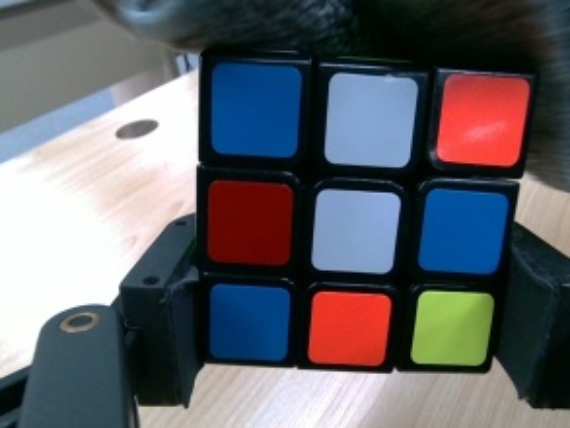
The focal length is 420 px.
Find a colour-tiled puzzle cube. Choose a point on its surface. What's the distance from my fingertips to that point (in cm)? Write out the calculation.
Where the fingertips would meet: at (330, 261), depth: about 11.4 cm
Colour-tiled puzzle cube: at (362, 150), depth: about 7.8 cm
Forward = object depth - fingertip depth = 7.8 - 11.4 = -3.6 cm
Right of the fingertips: about 0.3 cm
Down from the fingertips: about -2.3 cm
Distance = sqrt(forward^2 + right^2 + down^2) = sqrt((-3.6)^2 + 0.3^2 + (-2.3)^2) = 4.3 cm
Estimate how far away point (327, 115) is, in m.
0.076
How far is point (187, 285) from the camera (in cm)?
7.9
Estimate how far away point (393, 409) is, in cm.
19.2
